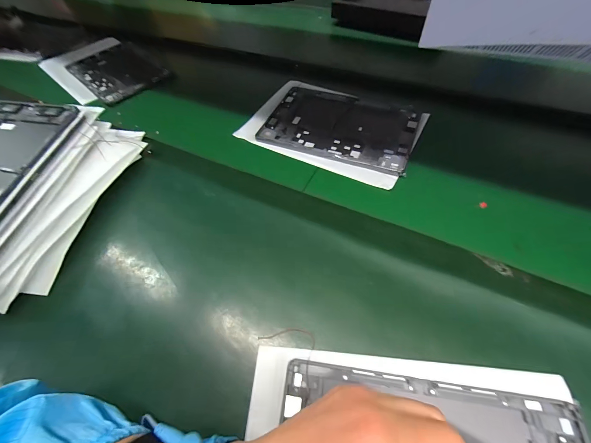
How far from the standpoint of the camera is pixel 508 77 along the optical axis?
0.644 m

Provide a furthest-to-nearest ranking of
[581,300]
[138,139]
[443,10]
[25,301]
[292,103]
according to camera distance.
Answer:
1. [292,103]
2. [138,139]
3. [443,10]
4. [25,301]
5. [581,300]

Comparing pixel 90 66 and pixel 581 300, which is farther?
pixel 90 66

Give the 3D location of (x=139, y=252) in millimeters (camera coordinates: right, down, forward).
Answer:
(-213, 42, 365)

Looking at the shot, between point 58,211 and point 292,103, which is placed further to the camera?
point 292,103

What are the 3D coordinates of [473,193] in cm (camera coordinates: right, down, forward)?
(24.9, -3.9, 37.3)

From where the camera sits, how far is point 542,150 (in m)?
0.438

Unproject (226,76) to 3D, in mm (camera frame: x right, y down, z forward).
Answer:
(-163, -342, 631)

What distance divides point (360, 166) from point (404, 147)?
81 mm

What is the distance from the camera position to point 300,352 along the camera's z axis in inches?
10.86

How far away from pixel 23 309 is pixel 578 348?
1.989 ft

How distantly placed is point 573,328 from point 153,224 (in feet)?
1.653

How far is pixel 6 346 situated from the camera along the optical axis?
0.990ft

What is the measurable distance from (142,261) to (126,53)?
2.064 feet

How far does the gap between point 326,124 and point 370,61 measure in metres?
0.425

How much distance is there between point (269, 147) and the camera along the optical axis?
1.479 ft

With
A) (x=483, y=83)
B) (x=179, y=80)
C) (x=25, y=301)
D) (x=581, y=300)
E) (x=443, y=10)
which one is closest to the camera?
(x=581, y=300)

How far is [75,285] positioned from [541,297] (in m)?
0.561

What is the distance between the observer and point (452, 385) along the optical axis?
250 mm

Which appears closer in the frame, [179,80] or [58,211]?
[58,211]

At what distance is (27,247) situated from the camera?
1.062 feet

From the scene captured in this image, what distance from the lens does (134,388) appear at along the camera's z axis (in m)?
0.302

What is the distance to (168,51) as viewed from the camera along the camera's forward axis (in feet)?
2.200
